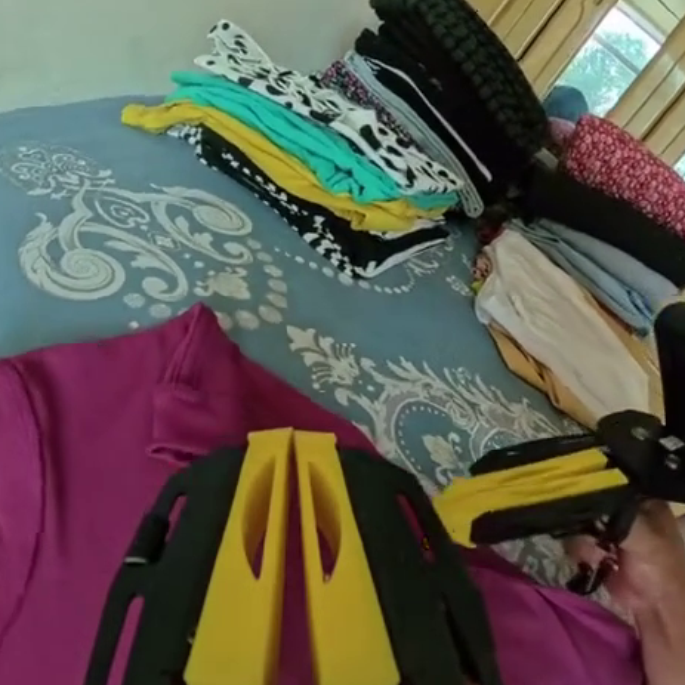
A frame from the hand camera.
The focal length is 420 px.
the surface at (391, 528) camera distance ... 0.08 m.
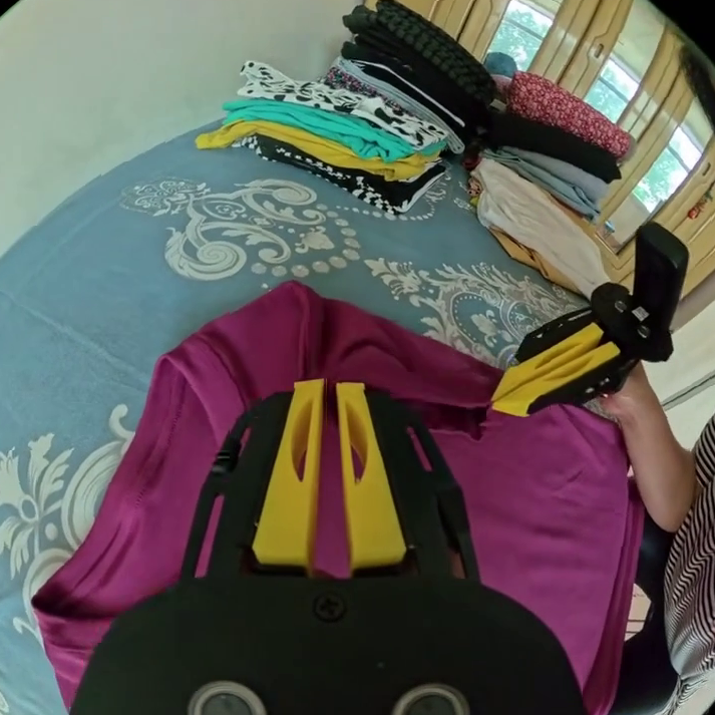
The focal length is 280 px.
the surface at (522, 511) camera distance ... 0.22 m.
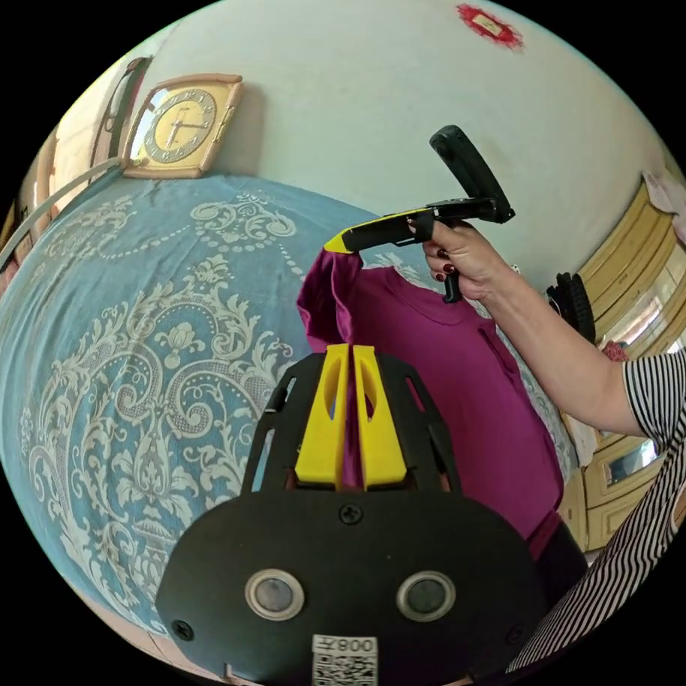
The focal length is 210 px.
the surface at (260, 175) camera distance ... 0.53 m.
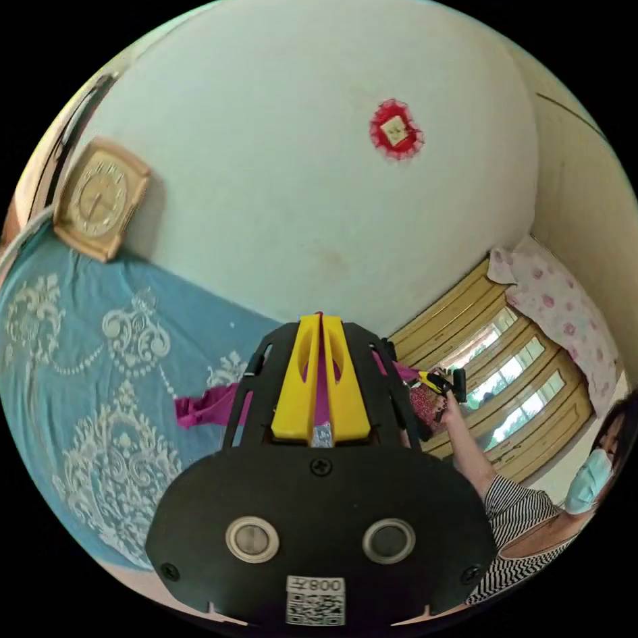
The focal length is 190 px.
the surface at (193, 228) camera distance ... 0.55 m.
